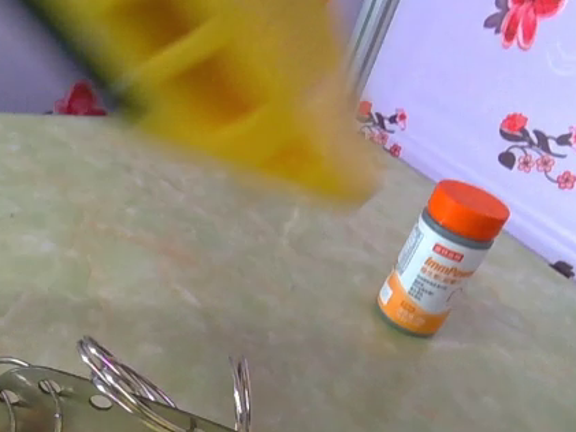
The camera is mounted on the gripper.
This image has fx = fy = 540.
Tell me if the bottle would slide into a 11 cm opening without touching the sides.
yep
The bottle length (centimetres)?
Probably 11.3 cm.
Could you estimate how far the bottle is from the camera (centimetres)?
The camera is 36.4 cm from the bottle.
